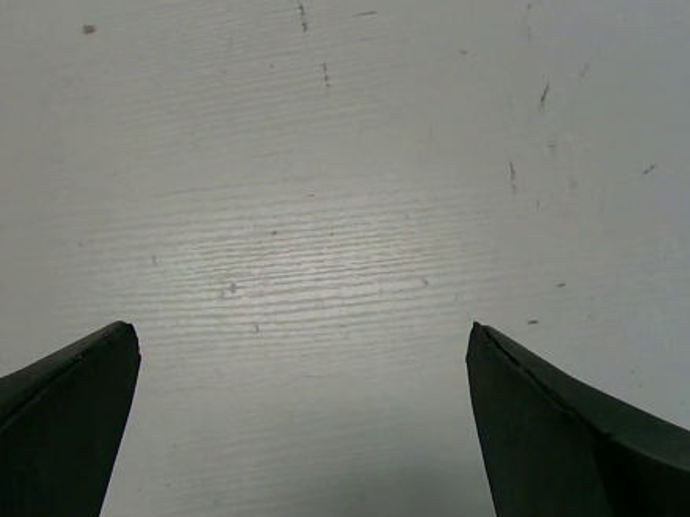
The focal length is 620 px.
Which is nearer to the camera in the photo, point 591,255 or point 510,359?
point 510,359

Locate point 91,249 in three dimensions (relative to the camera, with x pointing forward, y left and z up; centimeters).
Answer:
(29.9, 12.5, 0.5)

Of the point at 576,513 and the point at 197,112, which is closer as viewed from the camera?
the point at 576,513

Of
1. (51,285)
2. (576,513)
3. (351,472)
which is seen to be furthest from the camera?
(51,285)

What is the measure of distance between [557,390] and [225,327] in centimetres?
21.0

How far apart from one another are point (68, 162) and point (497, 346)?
0.844ft

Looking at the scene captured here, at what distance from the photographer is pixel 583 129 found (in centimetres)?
30.0

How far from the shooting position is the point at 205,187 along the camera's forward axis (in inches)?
11.90

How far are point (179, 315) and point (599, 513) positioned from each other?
0.240 meters

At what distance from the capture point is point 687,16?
308 millimetres

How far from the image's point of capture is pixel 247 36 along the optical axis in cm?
31.5

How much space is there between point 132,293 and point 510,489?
0.224m

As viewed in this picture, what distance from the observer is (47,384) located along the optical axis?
0.099 meters

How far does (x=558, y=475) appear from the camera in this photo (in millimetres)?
94

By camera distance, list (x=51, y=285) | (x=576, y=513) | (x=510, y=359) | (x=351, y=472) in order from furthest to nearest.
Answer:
(x=51, y=285) > (x=351, y=472) > (x=510, y=359) > (x=576, y=513)

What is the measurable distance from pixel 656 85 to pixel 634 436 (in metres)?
0.270

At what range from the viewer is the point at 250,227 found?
0.298 metres

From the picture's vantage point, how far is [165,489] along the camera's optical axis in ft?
0.911

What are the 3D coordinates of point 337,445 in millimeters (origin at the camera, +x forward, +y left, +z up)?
(279, 4, -85)

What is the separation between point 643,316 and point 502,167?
9.4 centimetres

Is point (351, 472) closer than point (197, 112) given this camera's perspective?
Yes

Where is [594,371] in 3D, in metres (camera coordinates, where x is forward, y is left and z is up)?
(0.280, -0.113, -0.051)

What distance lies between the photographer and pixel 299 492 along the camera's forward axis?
276 mm
